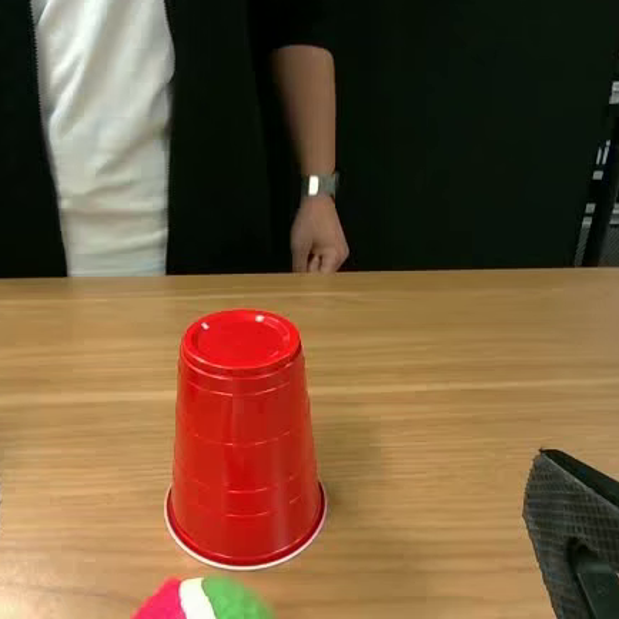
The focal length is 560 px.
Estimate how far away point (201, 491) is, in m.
0.28
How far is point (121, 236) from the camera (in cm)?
65.3
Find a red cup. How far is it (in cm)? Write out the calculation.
Pixel: (246, 505)
Endpoints: (246, 310), (246, 568)
Size in the image = 568 − 310 = 258 px
Actual size ≈ 13.4 cm
Distance from the camera = focal length × actual size / size in the image = 560 × 13.4 / 258 = 29.1 cm
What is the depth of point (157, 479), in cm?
35.0
